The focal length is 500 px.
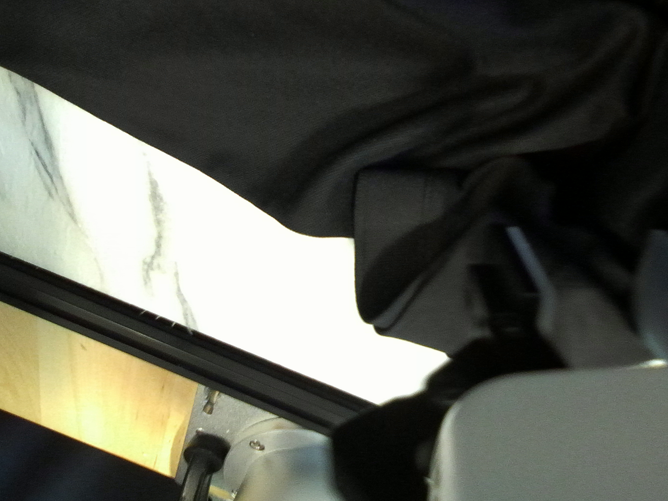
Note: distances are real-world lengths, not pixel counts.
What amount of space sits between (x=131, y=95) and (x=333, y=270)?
0.108 m

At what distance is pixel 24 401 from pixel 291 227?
0.880 feet

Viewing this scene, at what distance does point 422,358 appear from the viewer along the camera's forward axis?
24.6cm

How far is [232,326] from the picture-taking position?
26.7 cm

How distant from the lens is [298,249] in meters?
0.232

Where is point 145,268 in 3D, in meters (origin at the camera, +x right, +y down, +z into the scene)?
(-0.093, 0.009, 0.262)

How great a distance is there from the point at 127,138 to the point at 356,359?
0.479ft

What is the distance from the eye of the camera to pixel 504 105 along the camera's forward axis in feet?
0.541

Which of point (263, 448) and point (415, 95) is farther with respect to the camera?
point (263, 448)

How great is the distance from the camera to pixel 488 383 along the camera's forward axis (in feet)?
0.264

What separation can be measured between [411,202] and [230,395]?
0.153 meters

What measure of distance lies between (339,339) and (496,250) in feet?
0.428

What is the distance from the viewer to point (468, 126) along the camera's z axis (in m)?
0.173

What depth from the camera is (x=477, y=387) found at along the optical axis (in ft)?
0.267

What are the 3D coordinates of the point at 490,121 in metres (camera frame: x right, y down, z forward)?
(0.053, -0.043, 0.169)

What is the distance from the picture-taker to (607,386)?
76 millimetres

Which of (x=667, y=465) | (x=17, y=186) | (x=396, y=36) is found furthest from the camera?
(x=17, y=186)

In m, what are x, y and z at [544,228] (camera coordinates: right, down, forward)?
(0.072, -0.008, 0.169)

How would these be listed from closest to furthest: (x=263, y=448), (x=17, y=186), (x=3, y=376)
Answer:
1. (x=17, y=186)
2. (x=263, y=448)
3. (x=3, y=376)

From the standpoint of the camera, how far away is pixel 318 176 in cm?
20.3

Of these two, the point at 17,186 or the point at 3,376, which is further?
the point at 3,376

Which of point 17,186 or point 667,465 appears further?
point 17,186

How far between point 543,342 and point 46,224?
245mm
